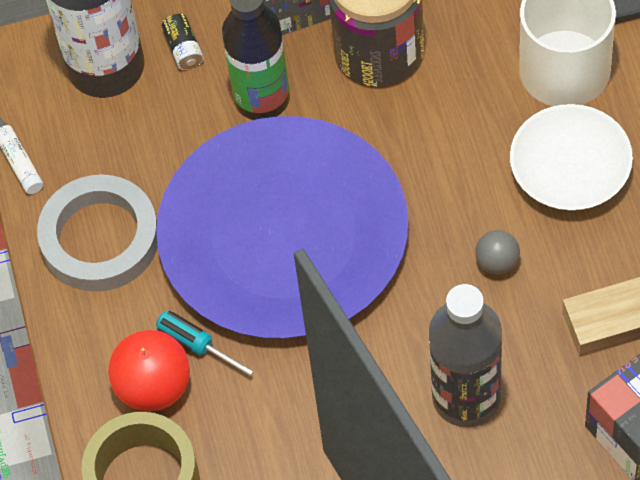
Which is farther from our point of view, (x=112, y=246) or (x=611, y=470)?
(x=112, y=246)

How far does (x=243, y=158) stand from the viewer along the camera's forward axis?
2255 mm

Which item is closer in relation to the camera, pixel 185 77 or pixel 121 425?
pixel 121 425

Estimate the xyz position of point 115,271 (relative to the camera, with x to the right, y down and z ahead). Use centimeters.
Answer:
(-18.7, 2.9, 219.2)

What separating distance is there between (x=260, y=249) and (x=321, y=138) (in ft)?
0.406

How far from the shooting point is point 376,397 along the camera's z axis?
166.5 cm

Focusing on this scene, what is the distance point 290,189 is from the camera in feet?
7.363

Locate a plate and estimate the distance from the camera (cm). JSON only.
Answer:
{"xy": [276, 213], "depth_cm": 223.3}

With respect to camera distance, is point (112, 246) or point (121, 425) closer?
point (121, 425)

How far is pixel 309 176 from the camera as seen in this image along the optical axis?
2.250 m

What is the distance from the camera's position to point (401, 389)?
7.036 feet

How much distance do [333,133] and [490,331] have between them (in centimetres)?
33.0

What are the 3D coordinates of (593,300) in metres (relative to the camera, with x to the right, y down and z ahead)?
(0.245, 0.054, 2.146)

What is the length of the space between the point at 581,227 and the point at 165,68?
43.4 centimetres

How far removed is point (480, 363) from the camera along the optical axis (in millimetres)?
2013

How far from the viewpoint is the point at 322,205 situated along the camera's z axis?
223.4 cm

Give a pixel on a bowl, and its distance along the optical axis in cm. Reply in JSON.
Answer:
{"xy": [571, 157], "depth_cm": 224.2}

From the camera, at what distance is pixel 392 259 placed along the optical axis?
2.183m

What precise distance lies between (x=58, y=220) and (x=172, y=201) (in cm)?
10.7
